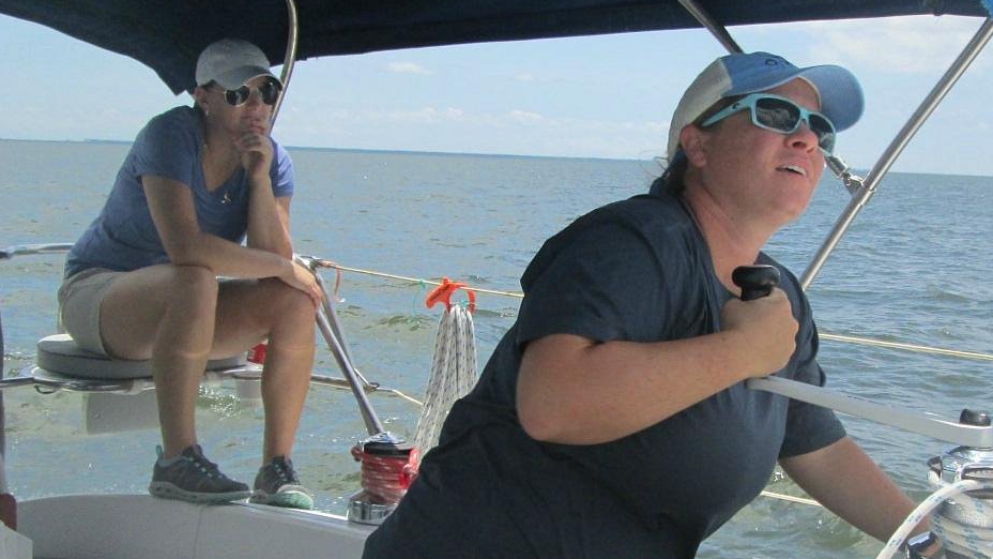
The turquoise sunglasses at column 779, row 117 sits 244 centimeters from the camera.
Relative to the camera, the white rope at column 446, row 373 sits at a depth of 448 centimeters.
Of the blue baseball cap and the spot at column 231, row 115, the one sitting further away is the spot at column 231, row 115.
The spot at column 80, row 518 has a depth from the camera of 401 centimeters.
